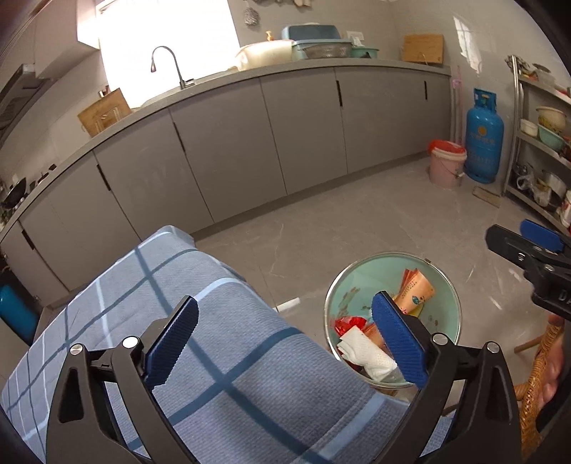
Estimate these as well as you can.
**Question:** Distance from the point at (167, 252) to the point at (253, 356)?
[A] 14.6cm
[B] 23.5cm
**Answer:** B

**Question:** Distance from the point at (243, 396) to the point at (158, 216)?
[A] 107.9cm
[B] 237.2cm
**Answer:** A

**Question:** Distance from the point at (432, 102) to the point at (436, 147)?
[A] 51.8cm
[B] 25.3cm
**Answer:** A

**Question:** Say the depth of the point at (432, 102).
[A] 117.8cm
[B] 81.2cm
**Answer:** A

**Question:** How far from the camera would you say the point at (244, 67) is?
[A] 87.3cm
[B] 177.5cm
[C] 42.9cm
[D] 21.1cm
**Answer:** A

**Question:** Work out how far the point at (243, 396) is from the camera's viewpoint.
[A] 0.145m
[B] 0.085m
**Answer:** A

